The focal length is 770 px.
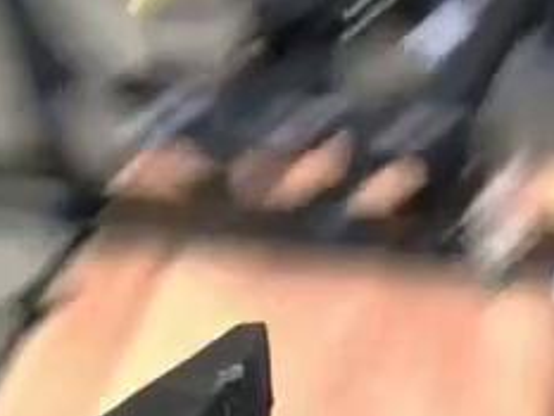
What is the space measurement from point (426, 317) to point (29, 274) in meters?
0.399

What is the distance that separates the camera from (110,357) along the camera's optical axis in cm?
70.8

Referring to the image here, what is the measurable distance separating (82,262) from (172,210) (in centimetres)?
11.0

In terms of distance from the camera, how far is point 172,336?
721 millimetres

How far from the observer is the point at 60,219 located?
844 mm

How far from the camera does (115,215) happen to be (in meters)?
0.858

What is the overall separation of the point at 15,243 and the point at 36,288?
7.5 centimetres

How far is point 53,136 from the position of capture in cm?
74.9

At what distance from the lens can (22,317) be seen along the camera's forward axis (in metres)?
0.758

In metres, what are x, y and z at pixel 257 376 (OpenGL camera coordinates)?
(-0.002, -0.020, -0.094)

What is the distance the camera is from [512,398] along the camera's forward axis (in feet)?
2.070

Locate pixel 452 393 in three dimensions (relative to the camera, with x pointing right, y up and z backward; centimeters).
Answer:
(15.1, -15.8, -64.2)

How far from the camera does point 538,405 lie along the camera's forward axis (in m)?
0.622

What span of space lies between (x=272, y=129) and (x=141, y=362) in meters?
0.329

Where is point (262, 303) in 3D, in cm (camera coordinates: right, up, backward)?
(-1.1, -9.1, -74.2)

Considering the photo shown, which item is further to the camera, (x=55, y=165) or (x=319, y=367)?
(x=55, y=165)

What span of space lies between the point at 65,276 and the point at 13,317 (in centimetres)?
6.4

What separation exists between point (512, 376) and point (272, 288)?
244 millimetres

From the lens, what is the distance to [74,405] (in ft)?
2.204
